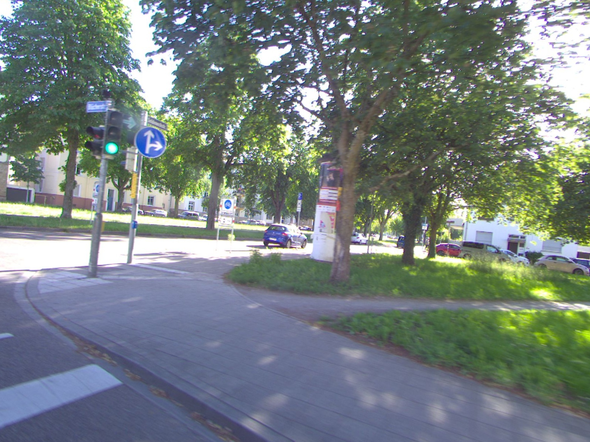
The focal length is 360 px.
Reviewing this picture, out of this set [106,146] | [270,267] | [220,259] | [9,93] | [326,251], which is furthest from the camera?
[9,93]

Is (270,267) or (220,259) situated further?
(220,259)

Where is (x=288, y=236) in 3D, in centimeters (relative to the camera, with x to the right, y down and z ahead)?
(-41, 92, 2243)

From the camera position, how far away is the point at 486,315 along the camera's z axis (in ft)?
21.1

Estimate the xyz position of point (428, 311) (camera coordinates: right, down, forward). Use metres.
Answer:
(2.21, 1.45, 6.02)

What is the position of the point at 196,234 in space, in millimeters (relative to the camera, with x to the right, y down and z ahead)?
(-6627, 879, 24464)

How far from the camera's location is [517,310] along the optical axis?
26.3 ft

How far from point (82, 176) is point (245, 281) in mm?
60660

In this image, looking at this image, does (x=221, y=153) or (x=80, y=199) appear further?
(x=80, y=199)

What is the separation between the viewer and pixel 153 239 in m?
18.5

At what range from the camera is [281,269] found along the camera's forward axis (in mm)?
9302

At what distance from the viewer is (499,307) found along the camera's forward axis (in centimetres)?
859

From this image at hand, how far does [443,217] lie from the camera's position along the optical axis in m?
26.6

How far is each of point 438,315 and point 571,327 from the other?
2.40 m

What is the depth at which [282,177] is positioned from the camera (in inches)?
1401

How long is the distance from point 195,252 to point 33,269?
6340 millimetres

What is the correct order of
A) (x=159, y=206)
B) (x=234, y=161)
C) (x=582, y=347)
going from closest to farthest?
(x=582, y=347) → (x=234, y=161) → (x=159, y=206)

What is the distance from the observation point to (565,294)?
12871 millimetres

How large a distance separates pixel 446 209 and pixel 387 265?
13.5 meters

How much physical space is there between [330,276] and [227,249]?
9793mm

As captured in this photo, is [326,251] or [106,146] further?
[326,251]

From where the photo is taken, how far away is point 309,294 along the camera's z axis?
7.27m

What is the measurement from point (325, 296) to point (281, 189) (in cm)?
3076
